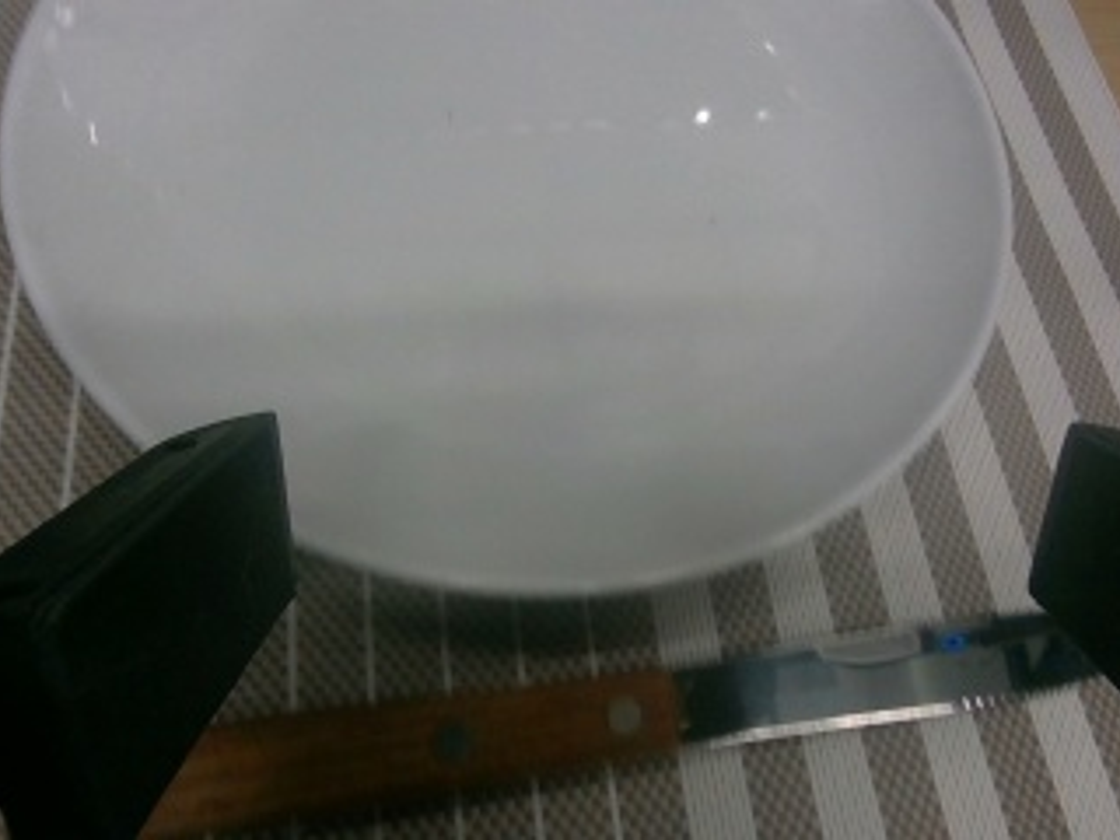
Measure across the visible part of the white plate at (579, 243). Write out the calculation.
Physical span: about 17.8 cm
Edges: (29, 297), (995, 297)
Apparent span = 995 - 29 = 966 px
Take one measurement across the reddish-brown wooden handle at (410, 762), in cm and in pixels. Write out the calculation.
Physical span: about 1.3 cm
Edges: (402, 705), (416, 795)
Apparent span = sqrt((416 - 402)^2 + (795 - 705)^2) = 91 px
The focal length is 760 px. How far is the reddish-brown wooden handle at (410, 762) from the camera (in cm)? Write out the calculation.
Depth = focal length * physical span / apparent span = 760 * 1.3 / 91 = 10.9 cm
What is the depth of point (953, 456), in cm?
15.9
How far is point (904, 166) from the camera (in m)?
0.174
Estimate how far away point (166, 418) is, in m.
0.125
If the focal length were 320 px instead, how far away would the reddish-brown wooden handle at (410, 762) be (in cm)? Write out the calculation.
Depth = focal length * physical span / apparent span = 320 * 1.3 / 91 = 4.6 cm
